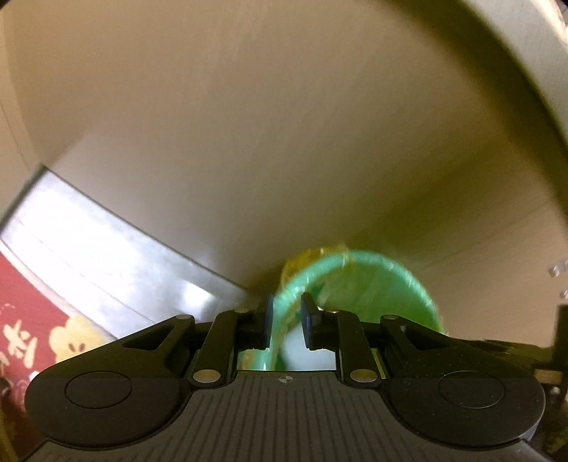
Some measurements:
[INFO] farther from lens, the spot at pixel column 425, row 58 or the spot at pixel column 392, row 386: The spot at pixel column 425, row 58.
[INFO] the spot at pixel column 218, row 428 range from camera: 4.3 centimetres.
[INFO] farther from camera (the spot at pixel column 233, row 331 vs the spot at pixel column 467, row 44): The spot at pixel column 467, row 44.
